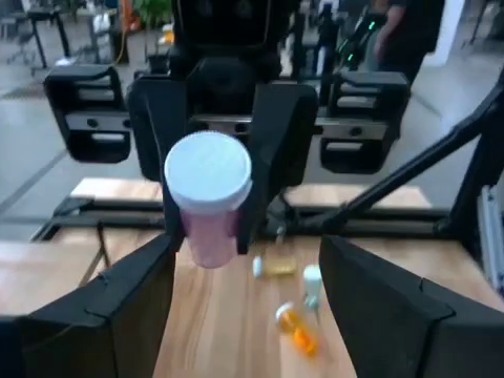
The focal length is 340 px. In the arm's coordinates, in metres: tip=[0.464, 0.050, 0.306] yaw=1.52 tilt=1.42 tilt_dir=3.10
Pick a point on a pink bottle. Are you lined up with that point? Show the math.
Pink bottle: at (208, 162)
Spot straight below the gripper: (255, 251)
Error right in the picture ≈ -0.013 m
Error up in the picture ≈ 0.008 m
Picture right, in the arm's axes = (cos(yaw), sin(yaw)) = (cos(1.52), sin(1.52)) = (0.051, 0.999)
Picture up, in the arm's axes = (-sin(yaw), cos(yaw)) = (-0.999, 0.051)
Move = error right · picture right + error up · picture up = -0.013 · (0.051, 0.999) + 0.008 · (-0.999, 0.051) = (-0.009, -0.013) m
New position = tip + move = (0.464, 0.050) + (-0.009, -0.013) = (0.455, 0.037) m
Distance to move = √((-0.009)² + (-0.013)²) = 0.016 m
Lined up (within 0.02 m)? 0.016 < 0.02, so yes
